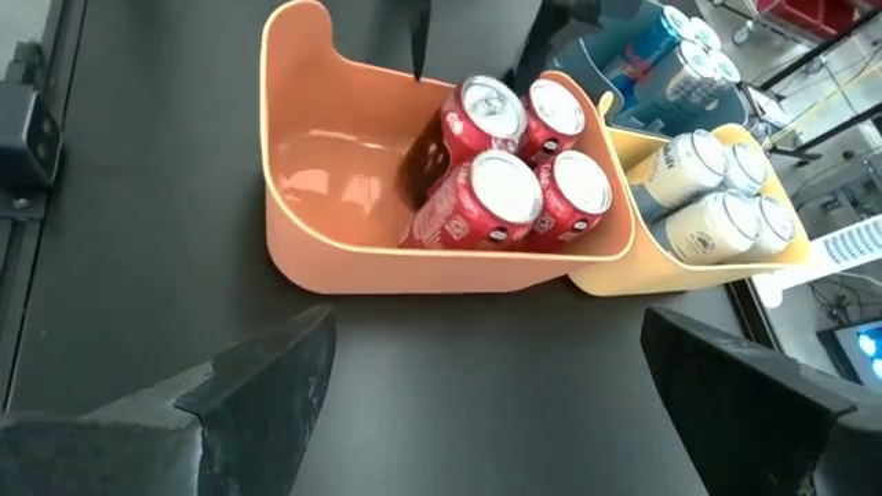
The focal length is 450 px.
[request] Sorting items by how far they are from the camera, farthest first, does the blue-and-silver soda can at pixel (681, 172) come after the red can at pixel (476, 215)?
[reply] no
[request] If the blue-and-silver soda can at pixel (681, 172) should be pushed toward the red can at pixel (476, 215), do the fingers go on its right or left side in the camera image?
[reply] right
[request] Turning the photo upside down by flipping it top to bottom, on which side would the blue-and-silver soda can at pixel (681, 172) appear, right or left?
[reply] right
